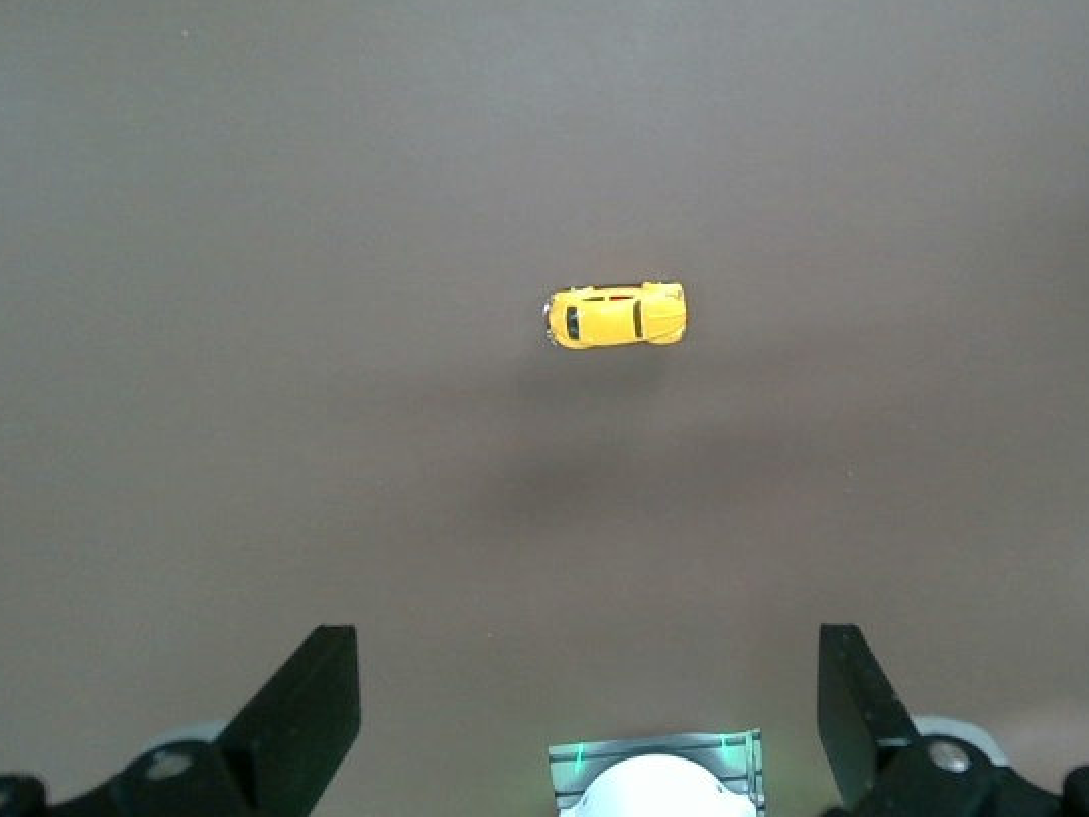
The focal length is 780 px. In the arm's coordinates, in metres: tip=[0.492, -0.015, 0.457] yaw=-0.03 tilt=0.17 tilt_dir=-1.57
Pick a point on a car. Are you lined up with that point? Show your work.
Car: pixel (616, 313)
Where the gripper would land: (623, 270)
Gap right in the picture ≈ -0.006 m
Gap up in the picture ≈ -0.027 m
Picture right, in the arm's axes = (cos(yaw), sin(yaw)) = (cos(-0.03), sin(-0.03)) = (1.000, -0.030)
Picture up, in the arm's axes = (-sin(yaw), cos(yaw)) = (0.030, 1.000)
Move = gap right × picture right + gap up × picture up = -0.006 × (1.000, -0.030) + (-0.027) × (0.030, 1.000) = (-0.007, -0.027) m
New position = tip + move = (0.492, -0.015) + (-0.007, -0.027) = (0.485, -0.042) m
Distance to move = √((-0.007)² + (-0.027)²) = 0.028 m
Lined up (within 0.02 m)? 0.028 ≥ 0.02, so no
